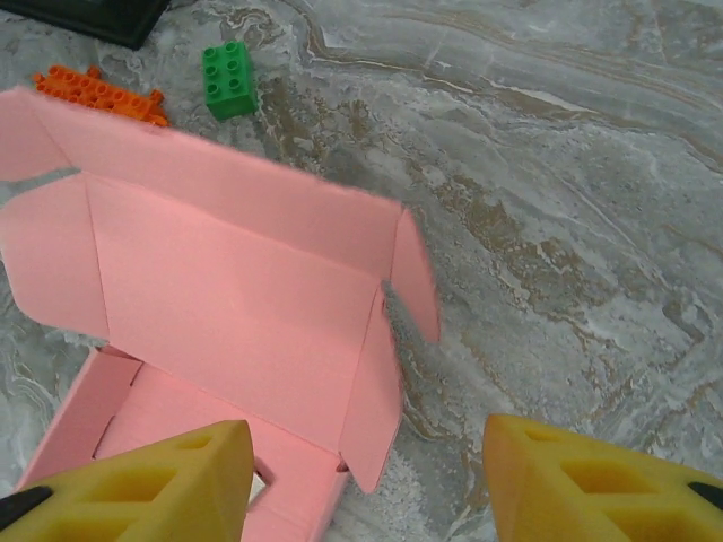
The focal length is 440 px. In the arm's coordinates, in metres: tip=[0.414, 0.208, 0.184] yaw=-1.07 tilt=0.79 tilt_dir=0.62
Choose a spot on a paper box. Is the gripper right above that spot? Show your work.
Paper box: pixel (229, 271)
Spot straight below the gripper: (389, 433)
Error right in the picture ≈ -0.065 m
Error up in the picture ≈ 0.064 m
Picture right, in the arm's axes = (cos(yaw), sin(yaw)) = (cos(-1.07), sin(-1.07)) = (0.480, -0.877)
Picture up, in the arm's axes = (-sin(yaw), cos(yaw)) = (0.877, 0.480)
Move = error right × picture right + error up × picture up = -0.065 × (0.480, -0.877) + 0.064 × (0.877, 0.480) = (0.025, 0.088) m
Goal = tip + move = (0.414, 0.208) + (0.025, 0.088) = (0.439, 0.296) m
Distance to move = √(0.025² + 0.088²) = 0.091 m
Lined up (within 0.02 m)? 0.091 ≥ 0.02, so no
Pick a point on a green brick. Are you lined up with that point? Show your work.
Green brick: pixel (229, 89)
Spot straight below the gripper: (389, 433)
Error right in the picture ≈ -0.109 m
Error up in the picture ≈ 0.226 m
Picture right, in the arm's axes = (cos(yaw), sin(yaw)) = (cos(-1.07), sin(-1.07)) = (0.480, -0.877)
Picture up, in the arm's axes = (-sin(yaw), cos(yaw)) = (0.877, 0.480)
Move = error right × picture right + error up × picture up = -0.109 × (0.480, -0.877) + 0.226 × (0.877, 0.480) = (0.146, 0.204) m
Goal = tip + move = (0.414, 0.208) + (0.146, 0.204) = (0.560, 0.412) m
Distance to move = √(0.146² + 0.204²) = 0.251 m
Lined up (within 0.02 m)? 0.251 ≥ 0.02, so no
